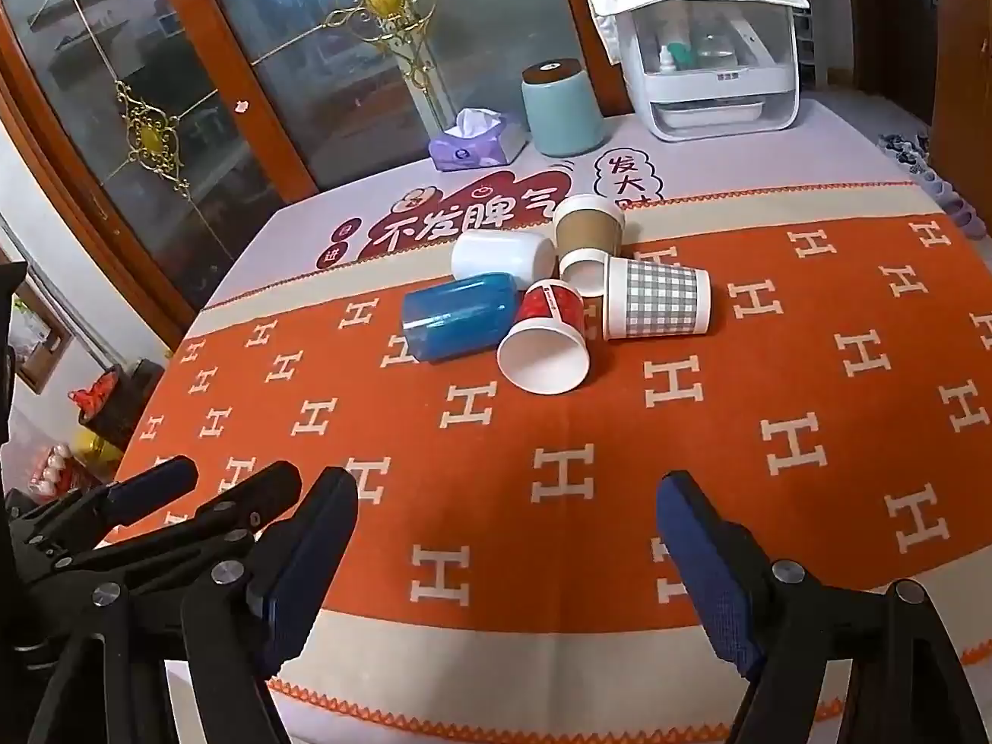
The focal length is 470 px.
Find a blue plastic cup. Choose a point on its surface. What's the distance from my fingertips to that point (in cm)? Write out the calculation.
Where the fingertips would meet: at (506, 486), depth ≈ 12.9 cm
Blue plastic cup: at (467, 315), depth ≈ 42.6 cm
Ahead = object depth − fingertip depth = 42.6 − 12.9 = 29.7 cm
Right of the fingertips ≈ -3.4 cm
Down from the fingertips ≈ -7.5 cm
Total distance = √(ahead² + right² + down²) = √(29.7² + (-3.4)² + (-7.5)²) = 30.8 cm
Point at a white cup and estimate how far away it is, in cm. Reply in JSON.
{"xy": [525, 256], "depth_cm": 45.5}
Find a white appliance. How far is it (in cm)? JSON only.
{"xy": [695, 20], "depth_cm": 49.9}
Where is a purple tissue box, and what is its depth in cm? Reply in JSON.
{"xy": [496, 147], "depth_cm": 70.3}
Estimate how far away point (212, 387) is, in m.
0.579
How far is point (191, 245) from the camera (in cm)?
114.2
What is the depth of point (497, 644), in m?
0.274
